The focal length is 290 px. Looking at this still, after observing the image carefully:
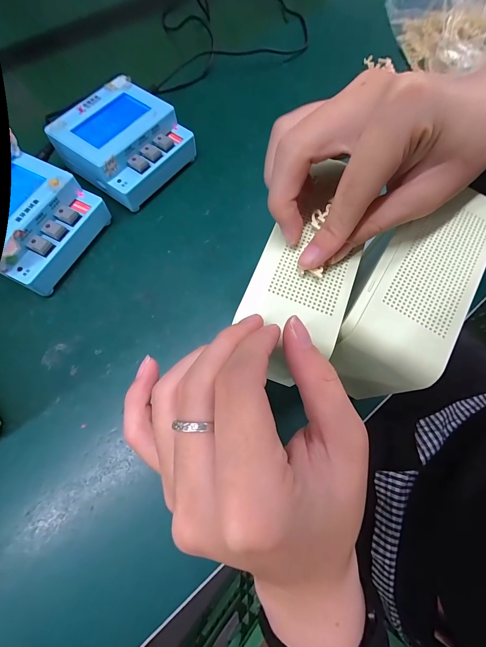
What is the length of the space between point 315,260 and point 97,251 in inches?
8.90

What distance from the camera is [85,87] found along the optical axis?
1.521ft

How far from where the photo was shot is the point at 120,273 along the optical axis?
0.895 ft

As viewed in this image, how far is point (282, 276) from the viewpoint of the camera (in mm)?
158

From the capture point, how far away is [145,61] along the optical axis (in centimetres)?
46.7

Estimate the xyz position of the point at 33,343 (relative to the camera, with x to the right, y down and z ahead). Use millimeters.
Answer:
(-179, 17, 245)

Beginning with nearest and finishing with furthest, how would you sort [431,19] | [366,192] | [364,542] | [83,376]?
[366,192]
[83,376]
[364,542]
[431,19]

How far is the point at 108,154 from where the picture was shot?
261 millimetres

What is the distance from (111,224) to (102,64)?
373 millimetres

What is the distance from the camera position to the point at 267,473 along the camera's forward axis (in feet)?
0.270

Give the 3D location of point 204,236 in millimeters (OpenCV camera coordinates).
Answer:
(-39, -88, 290)

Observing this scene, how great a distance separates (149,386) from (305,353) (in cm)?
7.0

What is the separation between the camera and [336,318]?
0.501ft

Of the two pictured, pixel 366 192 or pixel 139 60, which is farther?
pixel 139 60

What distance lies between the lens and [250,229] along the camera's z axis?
0.292 metres

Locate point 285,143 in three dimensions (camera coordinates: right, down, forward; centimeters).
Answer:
(1.9, -8.1, 13.0)

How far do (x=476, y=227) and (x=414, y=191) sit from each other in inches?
2.79

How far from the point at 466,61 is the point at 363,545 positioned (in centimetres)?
61.5

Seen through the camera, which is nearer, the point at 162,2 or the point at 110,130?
the point at 110,130

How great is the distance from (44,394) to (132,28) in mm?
554

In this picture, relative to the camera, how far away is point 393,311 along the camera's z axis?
0.154 metres

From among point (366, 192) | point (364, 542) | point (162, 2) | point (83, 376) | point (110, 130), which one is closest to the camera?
point (366, 192)

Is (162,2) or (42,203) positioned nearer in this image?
(42,203)
